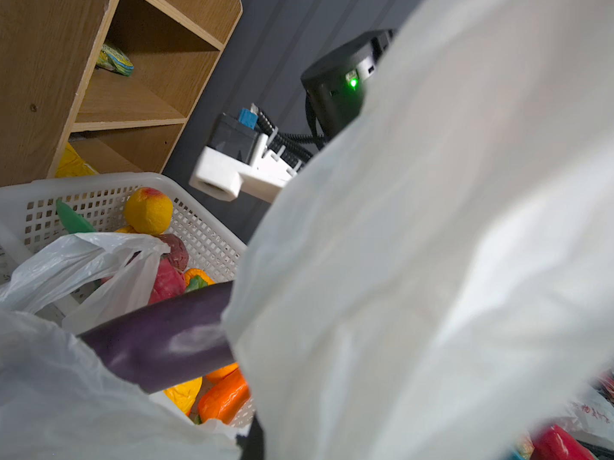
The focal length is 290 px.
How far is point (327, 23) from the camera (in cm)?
55.5
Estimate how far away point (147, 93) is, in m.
0.559
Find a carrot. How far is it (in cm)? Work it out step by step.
Pixel: (222, 401)
Edge pixels: (214, 386), (235, 413)
Apparent span = √((235 − 214)² + (413 − 386)²) = 34 px
Physical span ≈ 3.6 cm
Distance from the camera = focal length × physical span / apparent span = 290 × 3.6 / 34 = 30.7 cm
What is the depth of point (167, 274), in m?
0.334
